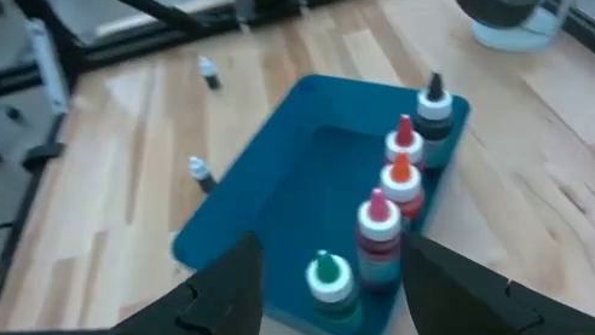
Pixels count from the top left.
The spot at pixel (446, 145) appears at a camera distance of 35.8 cm.
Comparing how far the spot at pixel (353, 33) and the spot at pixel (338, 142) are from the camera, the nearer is the spot at pixel (338, 142).
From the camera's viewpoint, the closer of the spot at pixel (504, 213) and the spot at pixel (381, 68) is the spot at pixel (504, 213).
